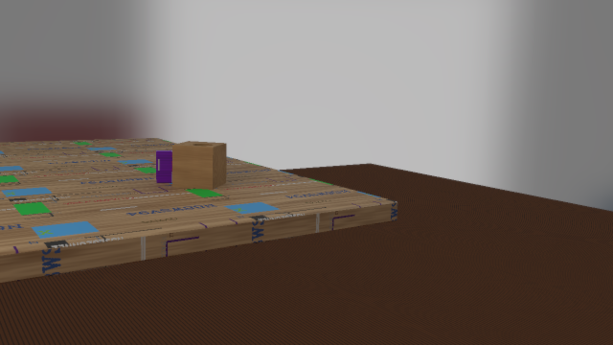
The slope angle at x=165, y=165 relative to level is 90°.
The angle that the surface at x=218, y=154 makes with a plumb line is 0°.
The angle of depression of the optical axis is 9°.
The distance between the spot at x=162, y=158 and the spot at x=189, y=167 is 6 centimetres.
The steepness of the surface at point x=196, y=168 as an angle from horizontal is 90°.
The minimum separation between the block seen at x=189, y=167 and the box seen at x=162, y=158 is 1 centimetre.
